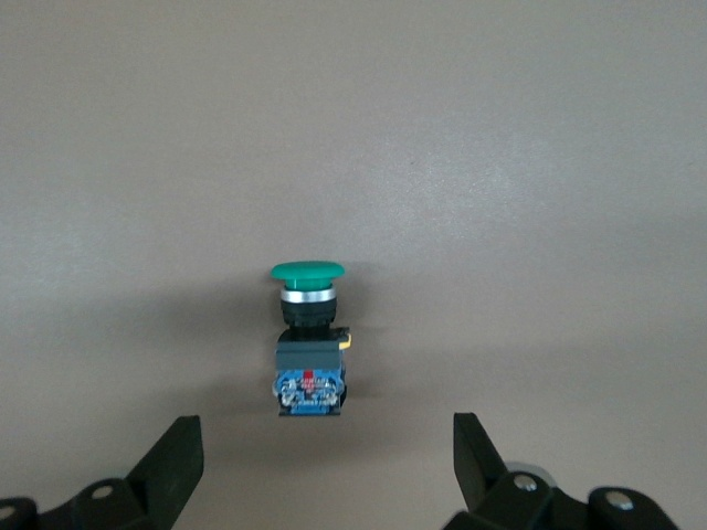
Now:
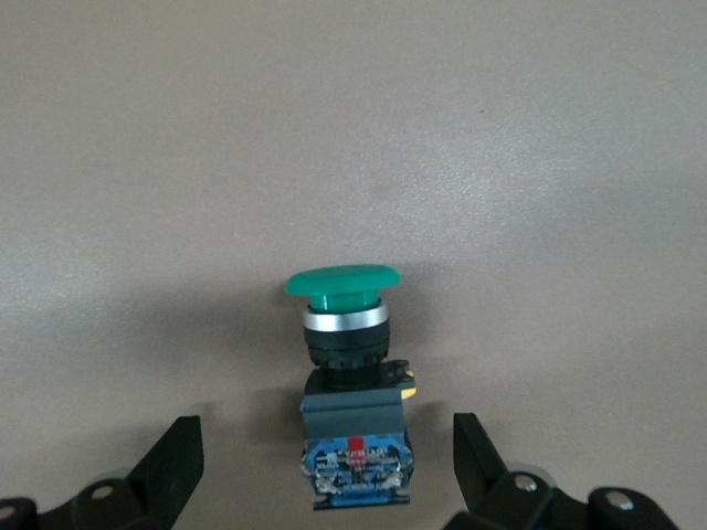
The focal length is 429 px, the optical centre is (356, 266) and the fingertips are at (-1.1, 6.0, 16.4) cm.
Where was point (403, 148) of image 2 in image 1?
[356, 184]
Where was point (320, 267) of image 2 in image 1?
[295, 261]
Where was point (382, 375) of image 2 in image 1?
[329, 334]
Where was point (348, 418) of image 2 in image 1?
[304, 358]
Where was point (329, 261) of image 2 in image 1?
[301, 257]
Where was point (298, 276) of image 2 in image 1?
[280, 266]
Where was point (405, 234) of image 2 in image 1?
[354, 242]
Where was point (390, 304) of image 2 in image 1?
[339, 288]
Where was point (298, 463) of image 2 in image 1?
[271, 386]
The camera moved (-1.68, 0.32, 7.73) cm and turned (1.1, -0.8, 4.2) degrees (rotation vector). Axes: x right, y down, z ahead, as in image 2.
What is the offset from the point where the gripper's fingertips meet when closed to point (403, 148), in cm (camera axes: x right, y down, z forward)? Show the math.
In image 1: (356, 184)
Lens distortion: small
Without the rotation = (356, 184) rotated by (-1.1, 0.8, -4.2) degrees = (356, 192)
Shift in x = 356 - 403 = -47 px
Pixels from centre = 356 - 356 = 0 px
Depth = (focal length · move right - pixels from centre · move ahead) / shift = (429 · (-1.68) - 0 · 7.73) / (-47) = (-720.72 - 0) / (-47) = -720.72 / (-47) = 15.3 cm
Right of the camera = (x - centre x) · depth / focal length = (403 - 356) · 15.3 / 429 = 1.7 cm
Down from the camera = (y - centre y) · depth / focal length = (148 - 266) · 15.3 / 429 = -4.2 cm
From the fingertips = (right, down, depth) - fingertips = (1.7, -4.2, 15.3) - (-1.1, 6.0, 16.4) = (2.8, -10.2, -1.1) cm
If I closed now, would that point be between the fingertips? no
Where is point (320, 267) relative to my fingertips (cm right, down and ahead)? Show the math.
In image 1: (295, 261)
Lens distortion: small
Without the rotation = (295, 261) rotated by (-1.1, 0.8, -4.2) degrees = (301, 273)
Shift in x = 301 - 320 = -19 px
Pixels from centre = 301 - 356 = -55 px
Depth = (focal length · move right - pixels from centre · move ahead) / shift = (429 · (-1.68) - (-55) · 7.73) / (-19) = (-720.72 - (-425.15)) / (-19) = -295.57 / (-19) = 15.6 cm
Right of the camera = (x - centre x) · depth / focal length = (320 - 356) · 15.6 / 429 = -1.3 cm
Down from the camera = (y - centre y) · depth / focal length = (267 - 266) · 15.6 / 429 = 0.0 cm
From the fingertips = (right, down, depth) - fingertips = (-1.3, 0.0, 15.6) - (-1.1, 6.0, 16.4) = (-0.2, -6.0, -0.8) cm
If I closed now, would that point be between the fingertips? no
